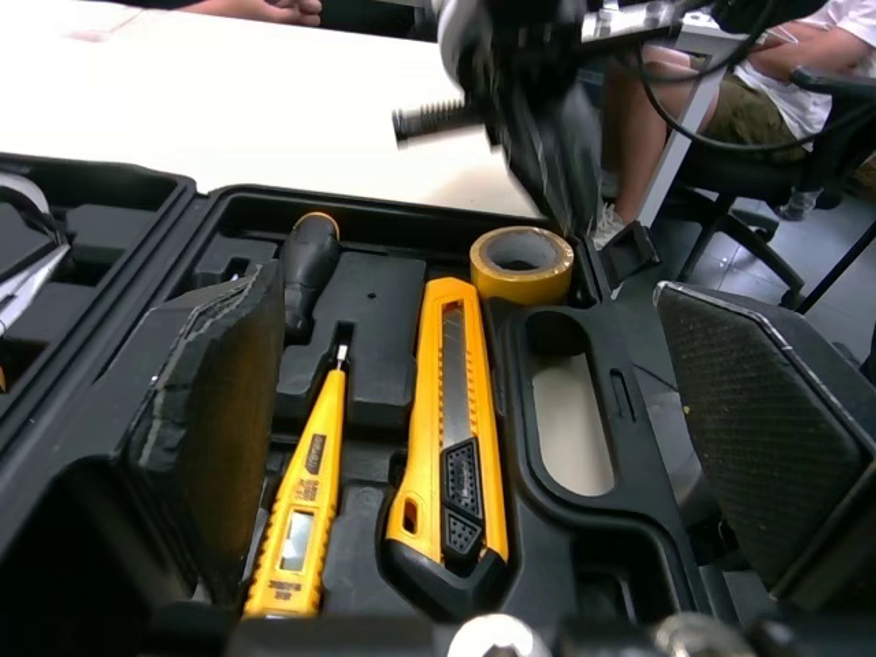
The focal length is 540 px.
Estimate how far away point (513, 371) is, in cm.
19.9
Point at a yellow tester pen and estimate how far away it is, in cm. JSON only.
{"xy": [288, 582], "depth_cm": 13.8}
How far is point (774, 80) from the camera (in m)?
1.192
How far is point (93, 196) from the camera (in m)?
0.256
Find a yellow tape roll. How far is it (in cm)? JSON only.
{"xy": [522, 266], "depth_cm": 25.0}
